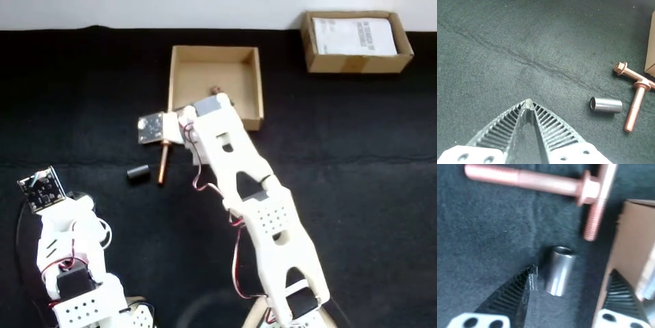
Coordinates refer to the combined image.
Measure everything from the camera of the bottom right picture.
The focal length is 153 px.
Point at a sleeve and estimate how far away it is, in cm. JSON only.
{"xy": [560, 270], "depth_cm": 11.6}
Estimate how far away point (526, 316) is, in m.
0.15
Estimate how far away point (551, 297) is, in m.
0.14
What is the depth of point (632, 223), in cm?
10.4
